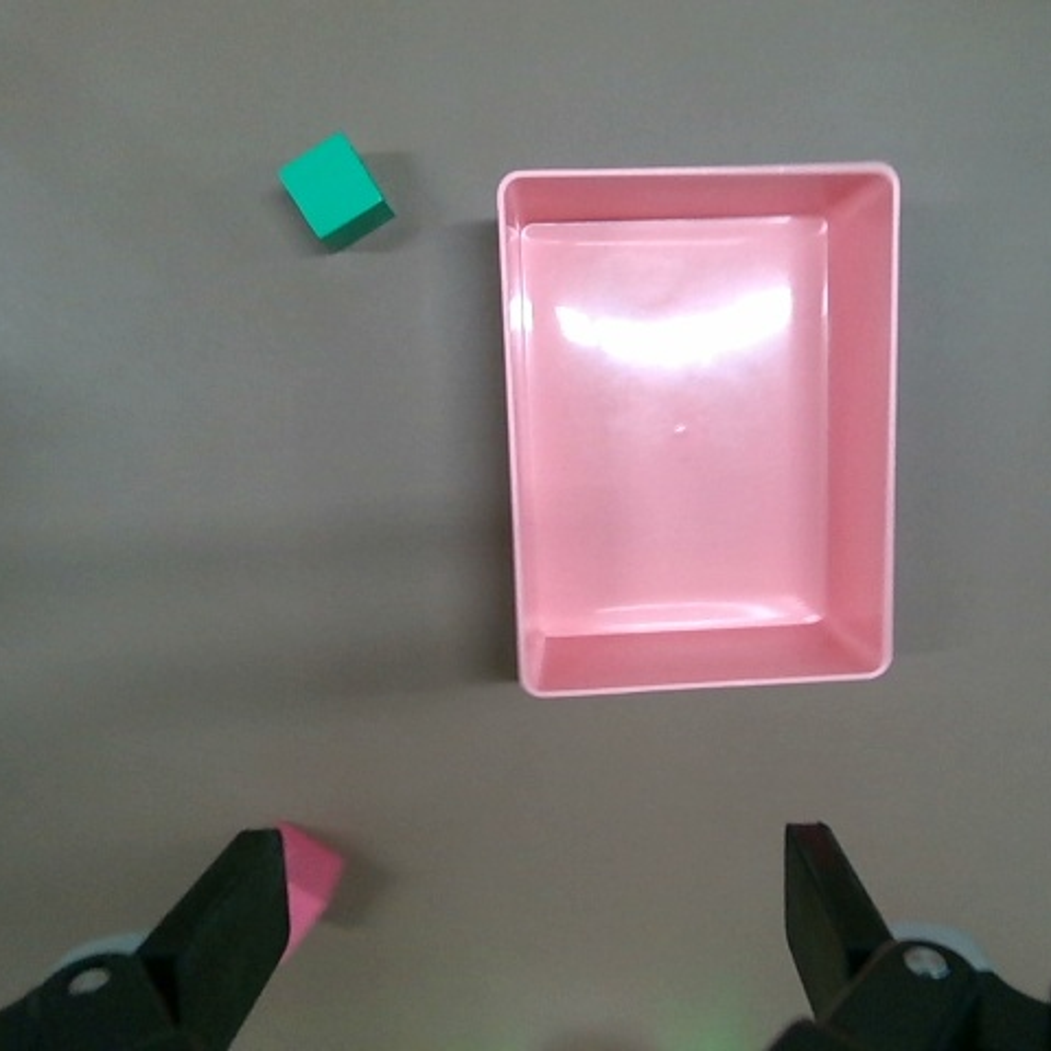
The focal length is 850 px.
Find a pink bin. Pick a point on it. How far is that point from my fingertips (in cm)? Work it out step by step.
Where the fingertips would meet: pixel (535, 837), depth ~ 16.4 cm
Pink bin: pixel (695, 657), depth ~ 59.2 cm
Forward = object depth - fingertip depth = 59.2 - 16.4 = 42.8 cm
Right of the fingertips ~ 8.3 cm
Down from the fingertips ~ 3.0 cm
Total distance = sqrt(forward**2 + right**2 + down**2) = sqrt(42.8**2 + 8.3**2 + 3.0**2) = 43.7 cm
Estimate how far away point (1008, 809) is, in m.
0.686
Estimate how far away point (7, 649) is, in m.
0.614
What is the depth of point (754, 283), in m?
0.602
